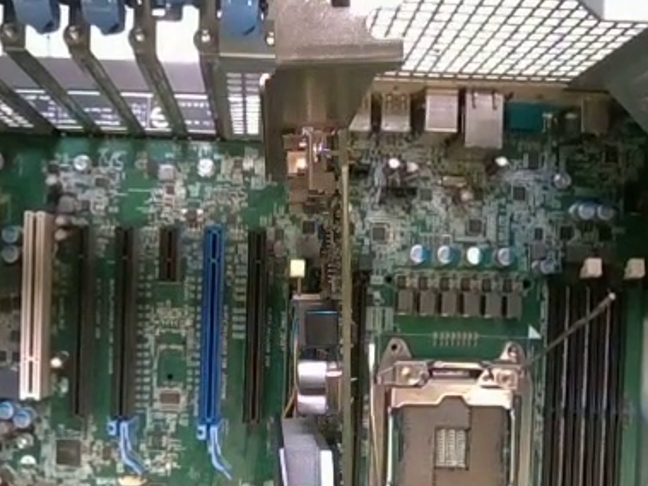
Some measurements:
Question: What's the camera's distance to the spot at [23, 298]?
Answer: 29cm

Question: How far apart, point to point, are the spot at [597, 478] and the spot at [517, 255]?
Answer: 11cm

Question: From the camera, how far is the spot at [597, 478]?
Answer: 32cm

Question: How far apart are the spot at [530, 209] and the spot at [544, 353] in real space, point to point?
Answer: 7cm

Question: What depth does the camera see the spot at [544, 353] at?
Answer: 33cm

